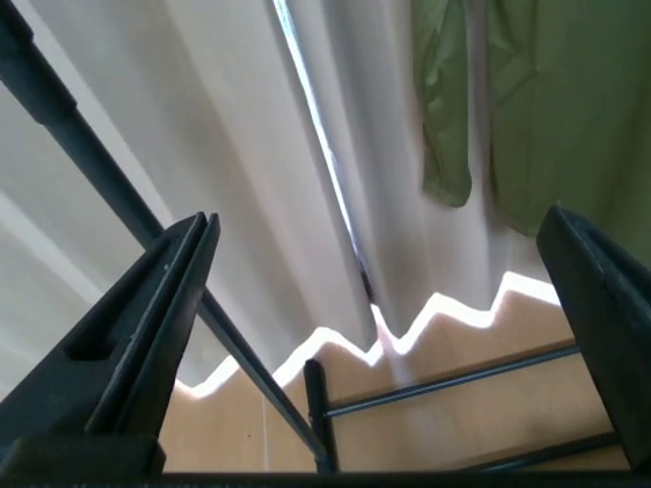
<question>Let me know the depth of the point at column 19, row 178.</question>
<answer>About 0.544 m</answer>
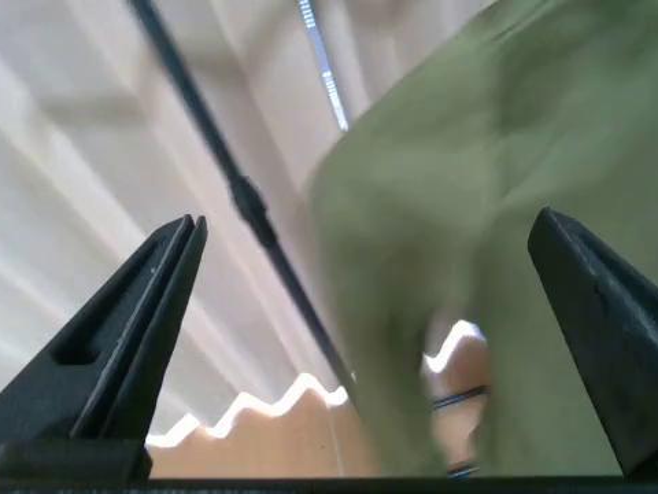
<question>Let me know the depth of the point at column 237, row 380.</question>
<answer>About 1.167 m</answer>
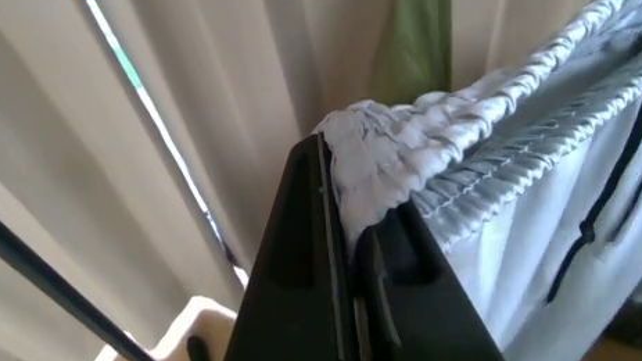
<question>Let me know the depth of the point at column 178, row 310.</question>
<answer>About 1.027 m</answer>
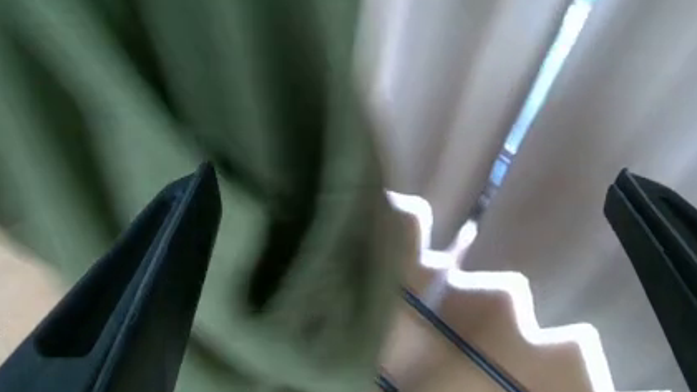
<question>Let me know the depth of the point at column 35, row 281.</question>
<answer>About 1.046 m</answer>
